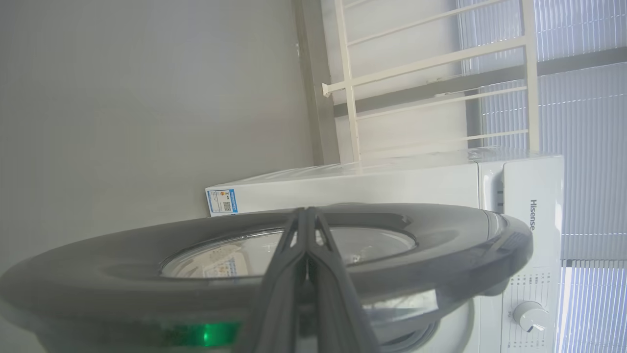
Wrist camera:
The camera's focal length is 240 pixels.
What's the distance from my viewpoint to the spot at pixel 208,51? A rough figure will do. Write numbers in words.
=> seventy-one centimetres
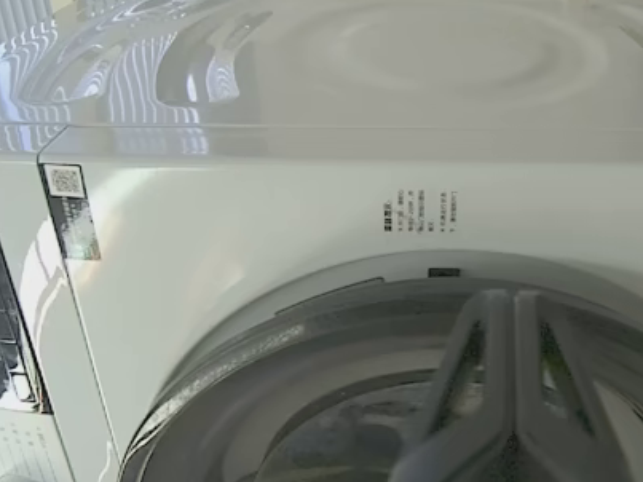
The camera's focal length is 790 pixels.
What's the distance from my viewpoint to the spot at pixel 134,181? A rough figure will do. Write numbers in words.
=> forty-nine centimetres
